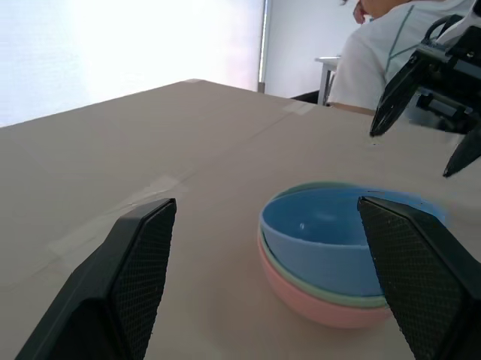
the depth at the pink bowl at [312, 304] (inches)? It's roughly 8.2 inches from the lens.
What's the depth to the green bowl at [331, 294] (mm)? 196 millimetres from the camera.
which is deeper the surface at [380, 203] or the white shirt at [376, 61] The white shirt at [376, 61] is further away.
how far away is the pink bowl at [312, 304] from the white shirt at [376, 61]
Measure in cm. Somewhere around 80.6 centimetres.
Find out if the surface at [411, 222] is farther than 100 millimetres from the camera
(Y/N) N
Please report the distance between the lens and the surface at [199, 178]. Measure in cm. Close to 43.0 centimetres.
